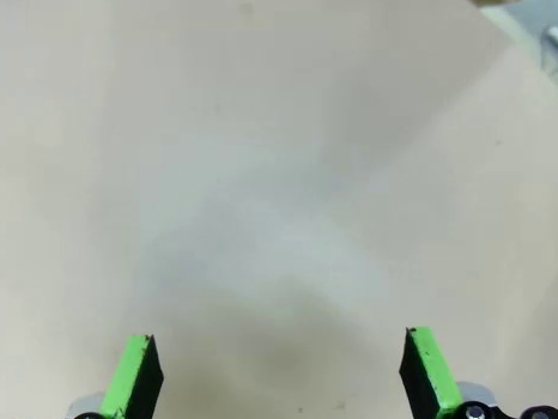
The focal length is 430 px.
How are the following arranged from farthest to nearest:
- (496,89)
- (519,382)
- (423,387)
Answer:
(496,89) → (519,382) → (423,387)

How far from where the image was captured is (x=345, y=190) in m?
0.265

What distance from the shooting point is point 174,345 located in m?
0.235

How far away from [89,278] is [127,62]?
0.444 feet

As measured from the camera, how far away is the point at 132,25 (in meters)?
0.257

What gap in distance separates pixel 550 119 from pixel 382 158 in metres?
0.168

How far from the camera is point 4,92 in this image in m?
0.237

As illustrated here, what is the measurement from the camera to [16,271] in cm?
22.5

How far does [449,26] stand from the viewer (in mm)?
300

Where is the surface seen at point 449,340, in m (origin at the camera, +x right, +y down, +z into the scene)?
(0.114, 0.085, 0.264)

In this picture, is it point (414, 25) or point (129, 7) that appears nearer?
point (129, 7)

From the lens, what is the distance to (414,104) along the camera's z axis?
0.930 feet

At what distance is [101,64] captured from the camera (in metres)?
0.251

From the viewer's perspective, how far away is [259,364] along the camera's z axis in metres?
0.242

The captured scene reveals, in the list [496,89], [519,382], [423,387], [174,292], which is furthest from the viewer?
[496,89]

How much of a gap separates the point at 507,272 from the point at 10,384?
0.338 metres

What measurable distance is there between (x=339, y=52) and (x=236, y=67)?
7.1 centimetres

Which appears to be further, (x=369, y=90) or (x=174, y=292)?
(x=369, y=90)

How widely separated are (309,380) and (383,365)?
0.158 feet

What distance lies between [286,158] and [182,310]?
109 millimetres

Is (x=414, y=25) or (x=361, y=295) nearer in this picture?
(x=361, y=295)

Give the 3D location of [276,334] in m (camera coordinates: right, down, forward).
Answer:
(-0.001, 0.073, 0.246)

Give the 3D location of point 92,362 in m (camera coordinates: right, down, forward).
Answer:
(-0.108, 0.088, 0.226)
